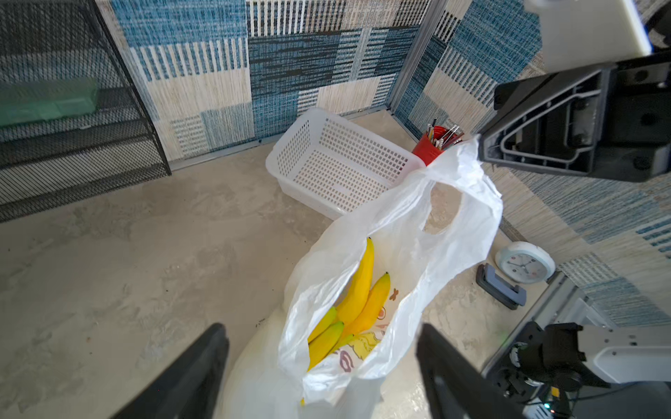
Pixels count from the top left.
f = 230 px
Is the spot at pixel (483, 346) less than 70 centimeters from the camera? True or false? True.
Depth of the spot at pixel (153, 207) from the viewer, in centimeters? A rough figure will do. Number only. 53
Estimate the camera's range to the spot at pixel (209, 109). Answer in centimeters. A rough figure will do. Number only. 56
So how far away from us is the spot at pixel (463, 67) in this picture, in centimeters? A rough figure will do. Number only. 70
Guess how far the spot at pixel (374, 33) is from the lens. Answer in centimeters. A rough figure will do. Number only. 66
